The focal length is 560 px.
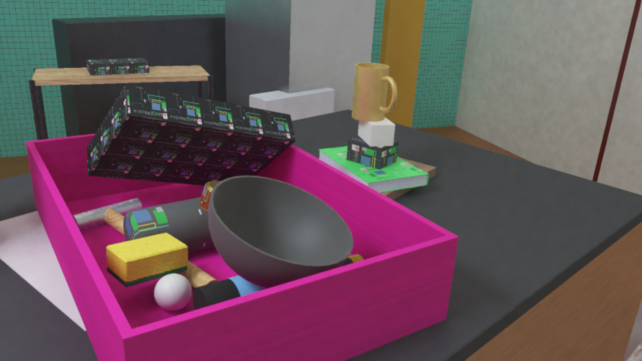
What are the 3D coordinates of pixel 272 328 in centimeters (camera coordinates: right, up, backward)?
(-4.9, -14.9, -56.1)

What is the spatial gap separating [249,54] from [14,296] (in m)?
1.789

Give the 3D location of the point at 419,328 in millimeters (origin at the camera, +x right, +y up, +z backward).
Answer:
(123, -185, -698)

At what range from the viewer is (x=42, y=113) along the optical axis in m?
1.972

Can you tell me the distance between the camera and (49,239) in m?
0.860

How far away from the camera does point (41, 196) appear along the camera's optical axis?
85.4 centimetres

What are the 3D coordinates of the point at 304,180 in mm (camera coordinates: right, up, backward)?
(-29, 1, -954)

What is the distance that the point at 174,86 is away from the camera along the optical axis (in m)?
2.439

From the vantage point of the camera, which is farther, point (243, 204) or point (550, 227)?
point (550, 227)

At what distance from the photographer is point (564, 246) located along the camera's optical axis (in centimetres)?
93.4

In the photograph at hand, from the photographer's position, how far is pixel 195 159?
37.00 inches

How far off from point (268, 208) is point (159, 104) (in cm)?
23.9

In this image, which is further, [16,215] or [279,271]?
[16,215]

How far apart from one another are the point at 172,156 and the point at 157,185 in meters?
0.185

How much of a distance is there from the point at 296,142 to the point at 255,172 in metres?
0.373

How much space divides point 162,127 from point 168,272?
23.0 cm

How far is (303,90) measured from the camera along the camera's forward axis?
2297mm

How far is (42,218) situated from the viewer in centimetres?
90.2

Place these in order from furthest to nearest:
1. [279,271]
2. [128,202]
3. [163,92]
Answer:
[128,202] → [163,92] → [279,271]

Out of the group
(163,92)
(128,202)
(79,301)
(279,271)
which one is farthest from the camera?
(128,202)

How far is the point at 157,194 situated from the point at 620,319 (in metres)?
2.140

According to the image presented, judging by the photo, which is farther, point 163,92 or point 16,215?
point 16,215

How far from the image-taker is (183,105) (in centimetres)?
84.2
